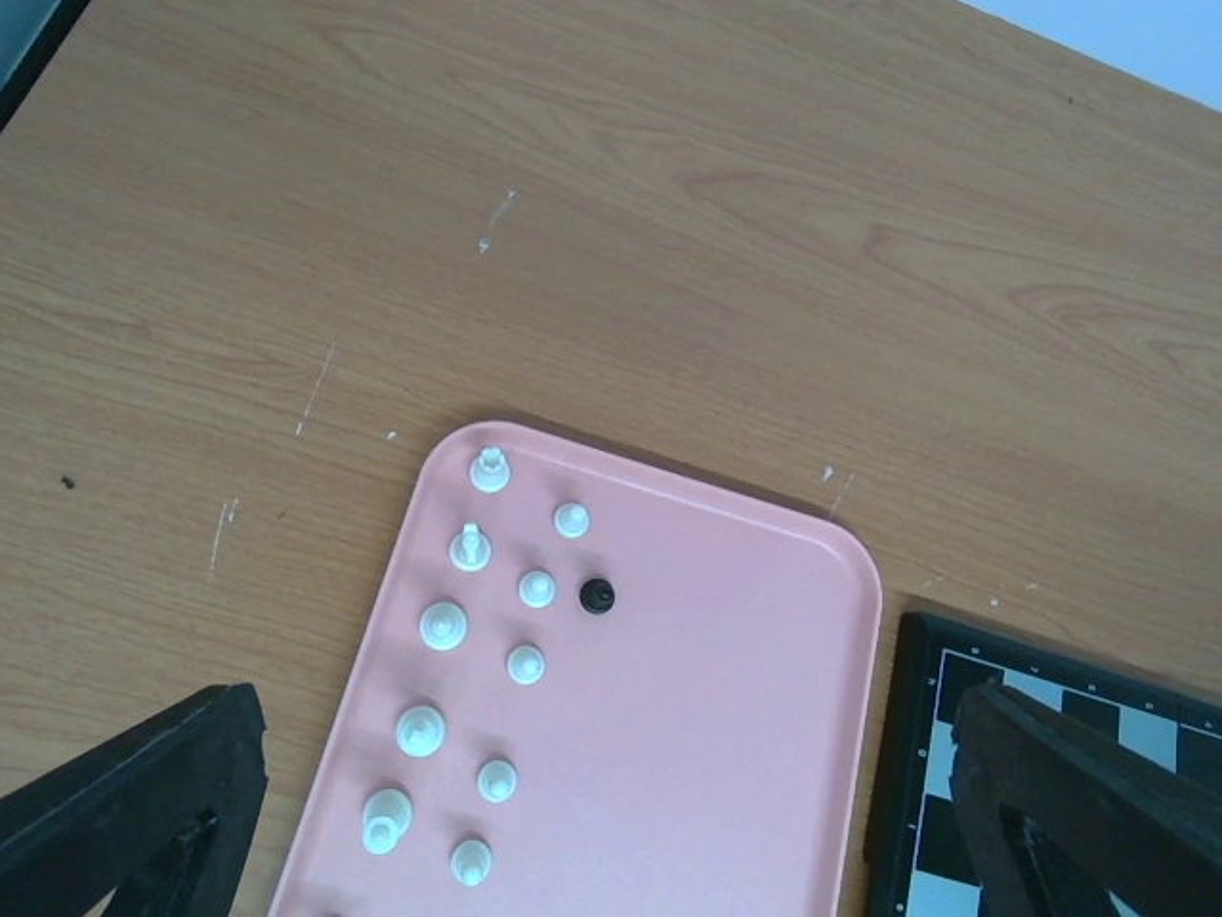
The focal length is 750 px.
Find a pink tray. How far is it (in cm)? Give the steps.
Location: (684, 740)
Edges: (357, 657), (848, 808)
Size in the image = √((848 - 357)² + (808 - 657)²) = 514 px
Physical size ≈ 22.1 cm
Depth = focal length × physical size / size in the image = 750 × 22.1 / 514 = 32.2 cm
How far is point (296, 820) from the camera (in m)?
0.29
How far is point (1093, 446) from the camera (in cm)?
40.9
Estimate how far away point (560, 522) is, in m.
0.34
